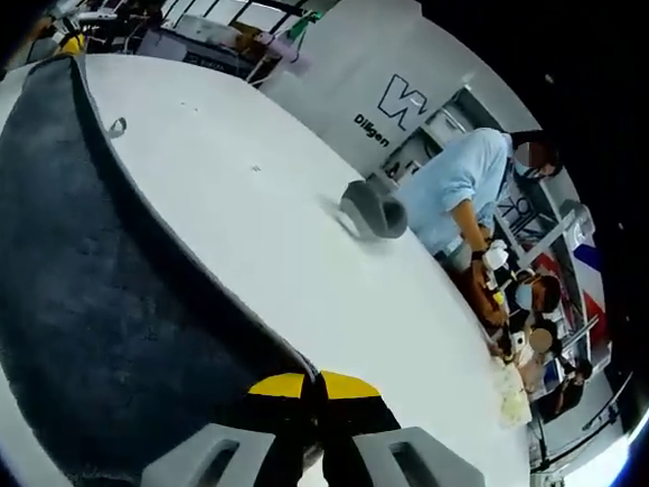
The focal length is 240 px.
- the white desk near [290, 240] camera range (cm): 28.9
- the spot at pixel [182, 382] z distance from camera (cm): 9.9
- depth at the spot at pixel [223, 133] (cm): 36.2
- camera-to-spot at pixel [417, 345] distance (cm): 33.2
